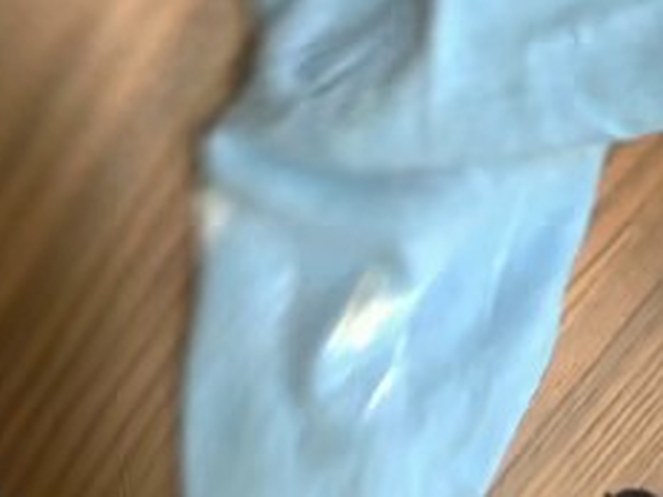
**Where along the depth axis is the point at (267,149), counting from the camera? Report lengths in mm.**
236 millimeters

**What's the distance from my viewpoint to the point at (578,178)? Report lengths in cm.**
26.0 centimeters

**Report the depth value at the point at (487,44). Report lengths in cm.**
20.8 centimeters

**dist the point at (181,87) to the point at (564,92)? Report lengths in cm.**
9.4 centimeters

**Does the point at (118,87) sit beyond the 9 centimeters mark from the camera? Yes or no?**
yes

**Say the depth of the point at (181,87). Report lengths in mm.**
233 millimeters

